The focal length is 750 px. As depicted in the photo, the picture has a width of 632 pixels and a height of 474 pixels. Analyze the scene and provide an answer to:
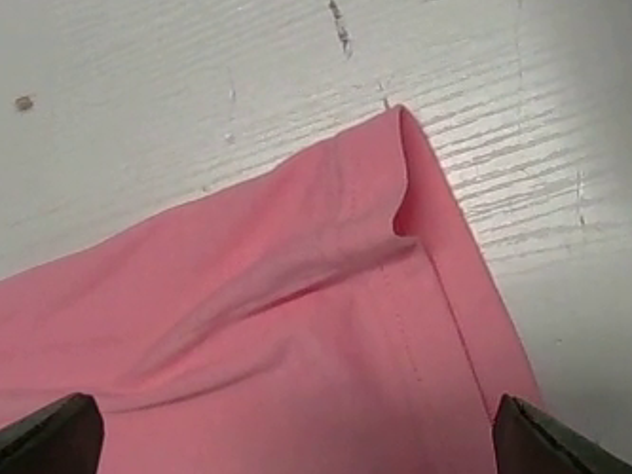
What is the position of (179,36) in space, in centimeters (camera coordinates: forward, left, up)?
(24.9, 4.4, 6.3)

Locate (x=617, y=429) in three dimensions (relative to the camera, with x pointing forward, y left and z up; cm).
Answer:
(20.8, -8.7, -5.5)

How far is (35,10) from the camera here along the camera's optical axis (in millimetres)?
263

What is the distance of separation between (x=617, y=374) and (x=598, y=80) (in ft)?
0.274

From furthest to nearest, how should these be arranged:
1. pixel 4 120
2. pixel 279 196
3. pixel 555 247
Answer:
pixel 4 120, pixel 279 196, pixel 555 247

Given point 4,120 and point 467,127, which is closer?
point 467,127

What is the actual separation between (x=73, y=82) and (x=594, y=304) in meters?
0.183

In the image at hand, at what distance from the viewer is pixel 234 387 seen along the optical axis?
238 mm

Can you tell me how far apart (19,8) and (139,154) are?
0.222ft

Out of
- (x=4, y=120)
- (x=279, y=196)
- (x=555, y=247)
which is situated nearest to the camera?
(x=555, y=247)

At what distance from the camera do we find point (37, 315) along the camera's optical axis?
0.258 m

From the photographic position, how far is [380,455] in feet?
0.736

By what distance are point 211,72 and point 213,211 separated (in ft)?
0.144

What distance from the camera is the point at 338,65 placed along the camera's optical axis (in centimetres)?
23.5

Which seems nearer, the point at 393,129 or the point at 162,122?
the point at 393,129

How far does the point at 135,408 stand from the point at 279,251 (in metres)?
0.074

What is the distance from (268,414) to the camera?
0.770 feet

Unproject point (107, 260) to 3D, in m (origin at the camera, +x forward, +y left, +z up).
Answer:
(0.252, 0.070, -0.008)

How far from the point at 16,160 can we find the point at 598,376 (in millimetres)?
204

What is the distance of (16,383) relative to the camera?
259 mm

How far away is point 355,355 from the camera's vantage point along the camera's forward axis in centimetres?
22.8

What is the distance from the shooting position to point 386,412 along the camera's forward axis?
0.737 ft
